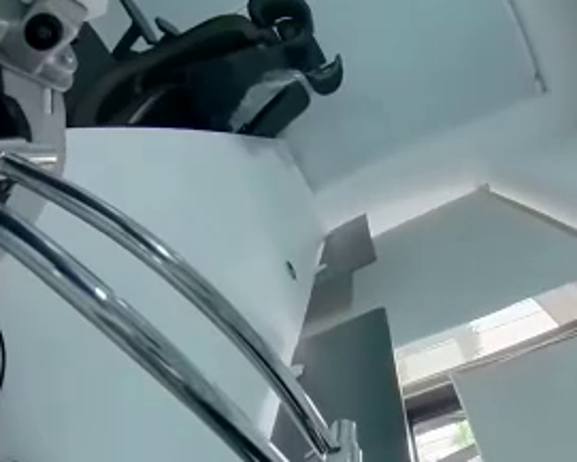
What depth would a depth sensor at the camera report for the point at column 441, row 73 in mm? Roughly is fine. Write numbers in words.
One thousand eight hundred ten millimetres

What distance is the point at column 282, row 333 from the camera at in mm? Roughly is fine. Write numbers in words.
Seven hundred sixty-three millimetres

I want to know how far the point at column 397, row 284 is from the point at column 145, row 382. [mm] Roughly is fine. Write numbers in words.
One thousand twenty-eight millimetres

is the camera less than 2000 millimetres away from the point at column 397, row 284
Yes

